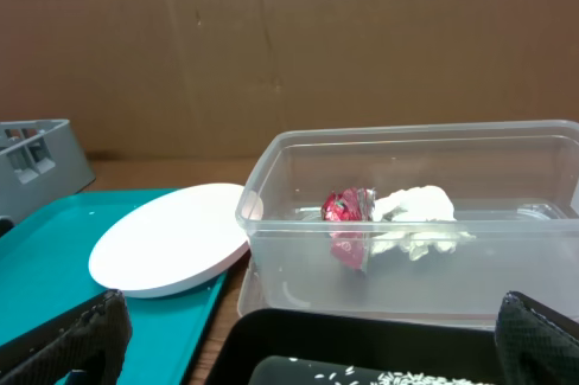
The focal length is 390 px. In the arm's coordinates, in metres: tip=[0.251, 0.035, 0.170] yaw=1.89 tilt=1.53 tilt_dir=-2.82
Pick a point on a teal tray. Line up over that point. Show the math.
Teal tray: pixel (25, 280)
Going straight down, the gripper lands: below the image
Gap right in the image ≈ -0.326 m
Gap up in the image ≈ 0.241 m
Image right, in the arm's axes = (cos(yaw), sin(yaw)) = (cos(1.89), sin(1.89)) = (-0.314, 0.949)
Image up, in the arm's axes = (-sin(yaw), cos(yaw)) = (-0.949, -0.314)
Move = gap right · image right + gap up · image up = -0.326 · (-0.314, 0.949) + 0.241 · (-0.949, -0.314) = (-0.126, -0.385) m
Target = tip + move = (0.251, 0.035) + (-0.126, -0.385) = (0.125, -0.350) m
Length of the move = √((-0.126)² + (-0.385)²) = 0.405 m
Lined up before moving (within 0.02 m)? 0.405 ≥ 0.02, so no
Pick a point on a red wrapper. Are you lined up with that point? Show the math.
Red wrapper: pixel (347, 206)
Going straight down, the gripper lands: below the image
Gap right in the image ≈ 0.022 m
Gap up in the image ≈ 0.278 m
Image right, in the arm's axes = (cos(yaw), sin(yaw)) = (cos(1.89), sin(1.89)) = (-0.314, 0.949)
Image up, in the arm's axes = (-sin(yaw), cos(yaw)) = (-0.949, -0.314)
Move = gap right · image right + gap up · image up = 0.022 · (-0.314, 0.949) + 0.278 · (-0.949, -0.314) = (-0.271, -0.066) m
Target = tip + move = (0.251, 0.035) + (-0.271, -0.066) = (-0.020, -0.031) m
Length of the move = √((-0.271)² + (-0.066)²) = 0.279 m
Lined up (within 0.02 m)? 0.279 ≥ 0.02, so no
